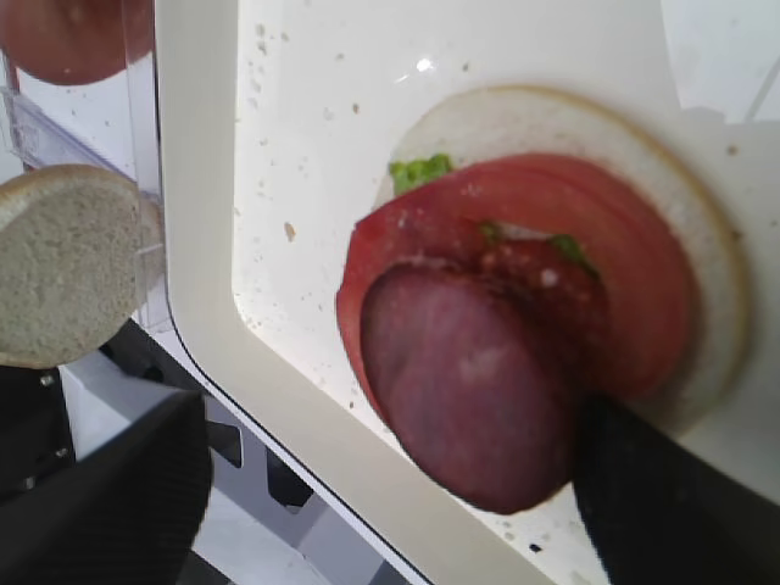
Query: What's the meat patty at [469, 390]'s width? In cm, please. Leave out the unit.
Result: 5.6
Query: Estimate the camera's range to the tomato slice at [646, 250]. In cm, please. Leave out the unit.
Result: 10.9
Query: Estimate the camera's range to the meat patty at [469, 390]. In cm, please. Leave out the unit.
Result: 11.7
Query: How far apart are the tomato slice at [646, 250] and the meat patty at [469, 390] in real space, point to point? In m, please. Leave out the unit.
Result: 0.042
